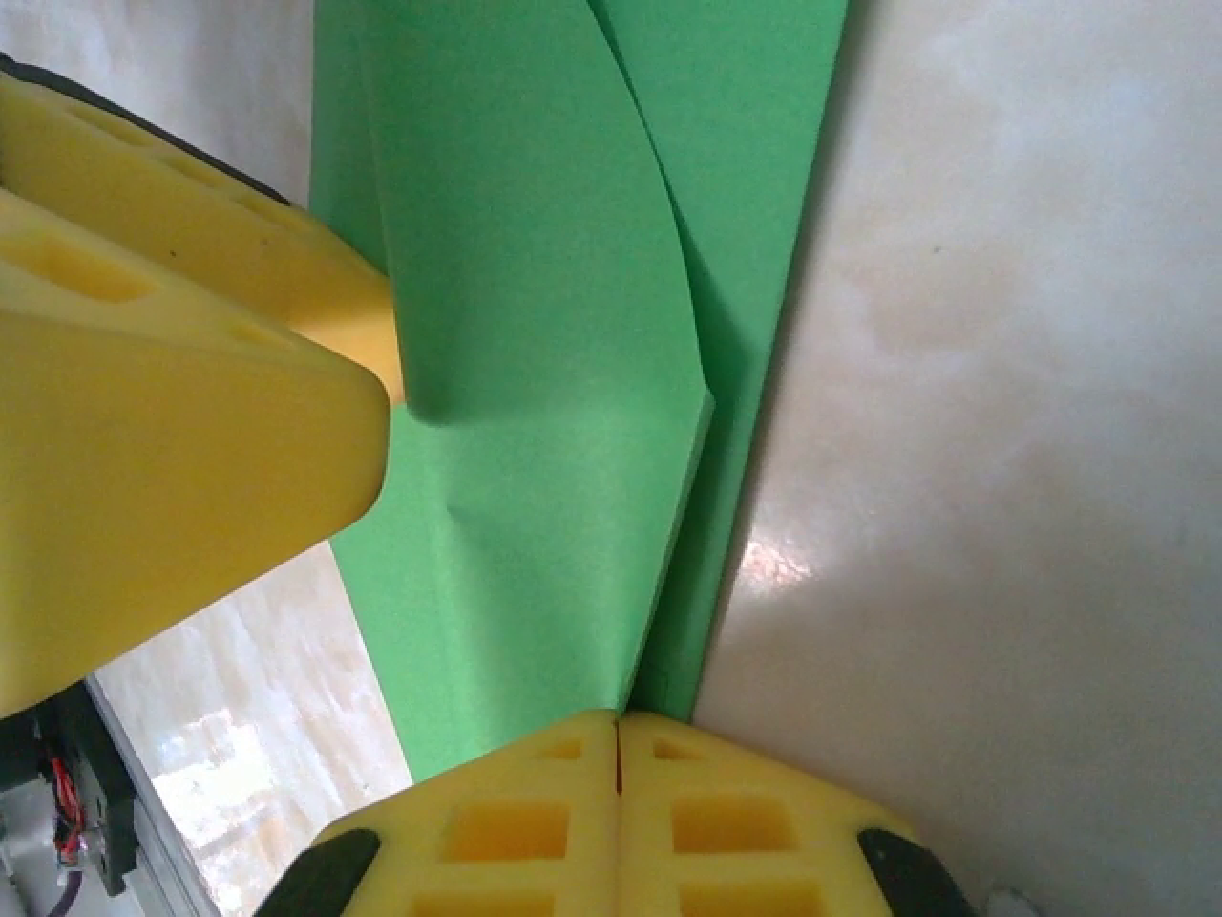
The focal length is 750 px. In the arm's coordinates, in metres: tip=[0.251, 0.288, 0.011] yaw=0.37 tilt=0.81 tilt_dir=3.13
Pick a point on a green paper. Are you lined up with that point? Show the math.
Green paper: at (503, 568)
Going straight down, the gripper lands at: (627, 744)
Error right in the picture ≈ -0.017 m
Error up in the picture ≈ 0.020 m
Picture right, in the arm's axes = (cos(yaw), sin(yaw)) = (cos(0.37), sin(0.37)) = (0.932, 0.362)
Picture up, in the arm's axes = (-sin(yaw), cos(yaw)) = (-0.362, 0.932)
Move = error right * picture right + error up * picture up = -0.017 * (0.932, 0.362) + 0.020 * (-0.362, 0.932) = (-0.023, 0.012) m
Target = tip + move = (0.251, 0.288) + (-0.023, 0.012) = (0.228, 0.300) m
Length of the move = sqrt((-0.023)^2 + 0.012^2) = 0.026 m
Lined up (within 0.02 m)? 0.026 >= 0.02, so no
